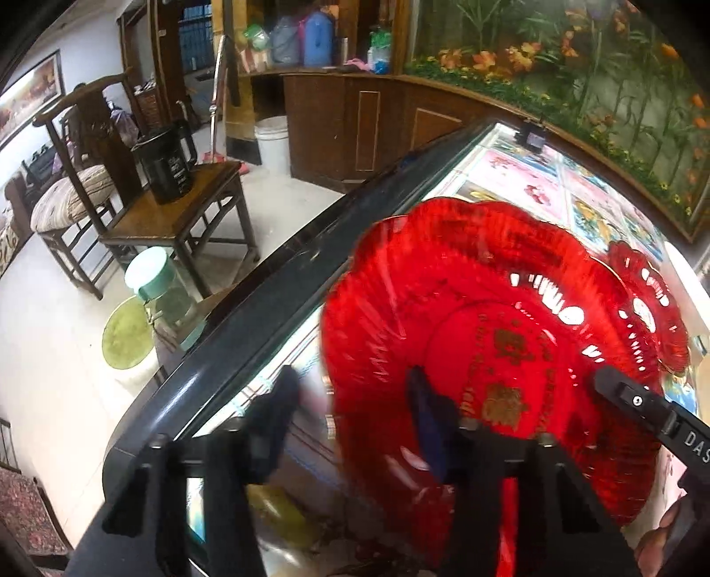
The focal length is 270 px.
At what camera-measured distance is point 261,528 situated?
0.261 feet

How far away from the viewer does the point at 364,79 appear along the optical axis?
3.221 ft

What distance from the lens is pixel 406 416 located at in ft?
0.378

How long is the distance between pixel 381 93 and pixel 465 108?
411 mm

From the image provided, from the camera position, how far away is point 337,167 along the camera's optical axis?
1384 millimetres

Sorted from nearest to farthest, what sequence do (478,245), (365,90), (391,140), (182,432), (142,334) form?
(182,432)
(478,245)
(142,334)
(365,90)
(391,140)

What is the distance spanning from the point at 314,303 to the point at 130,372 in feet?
1.974

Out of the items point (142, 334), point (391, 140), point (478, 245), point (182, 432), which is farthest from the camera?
point (391, 140)

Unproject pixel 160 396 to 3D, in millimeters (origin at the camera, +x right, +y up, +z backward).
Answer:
(-100, -50, -111)

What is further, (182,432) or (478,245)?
(478,245)

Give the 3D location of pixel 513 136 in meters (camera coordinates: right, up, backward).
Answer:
(0.335, 0.341, -0.419)

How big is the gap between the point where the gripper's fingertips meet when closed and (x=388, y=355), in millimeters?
20

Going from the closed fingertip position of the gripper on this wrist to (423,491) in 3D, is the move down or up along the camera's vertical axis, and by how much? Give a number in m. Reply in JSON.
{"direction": "down", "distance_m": 0.046}

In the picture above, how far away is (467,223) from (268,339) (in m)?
0.139

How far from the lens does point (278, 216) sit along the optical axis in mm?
1361

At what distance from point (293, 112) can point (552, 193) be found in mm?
1460

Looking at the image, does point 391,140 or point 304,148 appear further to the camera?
point 304,148

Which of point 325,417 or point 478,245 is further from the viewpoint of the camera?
point 478,245

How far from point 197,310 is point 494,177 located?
0.421 metres

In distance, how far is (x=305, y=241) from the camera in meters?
0.186

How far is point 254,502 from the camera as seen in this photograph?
0.285 ft

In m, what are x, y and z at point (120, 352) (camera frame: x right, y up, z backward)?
(-0.576, -0.129, -0.492)

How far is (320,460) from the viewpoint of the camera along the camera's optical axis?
0.103 meters

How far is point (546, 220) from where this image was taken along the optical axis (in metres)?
0.228

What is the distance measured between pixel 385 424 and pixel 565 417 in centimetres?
11.0

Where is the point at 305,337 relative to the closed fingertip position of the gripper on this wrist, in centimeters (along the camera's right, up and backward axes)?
(-2.4, 1.6, -1.0)

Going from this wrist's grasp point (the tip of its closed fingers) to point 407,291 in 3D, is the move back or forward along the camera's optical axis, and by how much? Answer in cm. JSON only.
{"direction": "forward", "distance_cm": 2.4}
